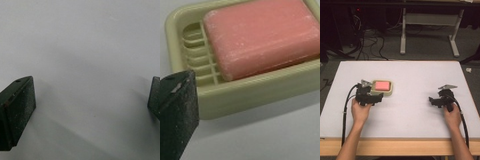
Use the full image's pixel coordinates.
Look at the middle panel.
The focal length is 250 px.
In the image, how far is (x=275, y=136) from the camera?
17.6 centimetres

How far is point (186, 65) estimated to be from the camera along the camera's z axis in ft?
0.591

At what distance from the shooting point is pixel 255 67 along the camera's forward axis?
0.164 m

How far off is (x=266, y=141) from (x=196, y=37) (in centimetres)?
10.1

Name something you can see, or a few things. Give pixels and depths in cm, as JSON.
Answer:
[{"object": "pink soap bar", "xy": [265, 36], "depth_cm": 16.6}]

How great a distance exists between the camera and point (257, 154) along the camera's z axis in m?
0.171

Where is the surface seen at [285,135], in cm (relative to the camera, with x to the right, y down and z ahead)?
(3.3, 4.0, 17.7)

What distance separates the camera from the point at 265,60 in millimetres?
164

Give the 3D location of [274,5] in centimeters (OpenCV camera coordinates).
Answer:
(2.6, -5.5, 17.8)

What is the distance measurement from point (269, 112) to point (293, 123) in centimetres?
2.0

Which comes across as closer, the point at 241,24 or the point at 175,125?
the point at 175,125

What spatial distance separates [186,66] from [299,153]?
9.9cm

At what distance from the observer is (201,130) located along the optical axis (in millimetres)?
181

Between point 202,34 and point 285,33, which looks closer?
point 285,33

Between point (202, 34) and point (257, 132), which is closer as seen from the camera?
point (257, 132)

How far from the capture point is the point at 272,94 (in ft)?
0.587

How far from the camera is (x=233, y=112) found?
0.185 metres

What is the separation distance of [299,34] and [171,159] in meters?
0.121
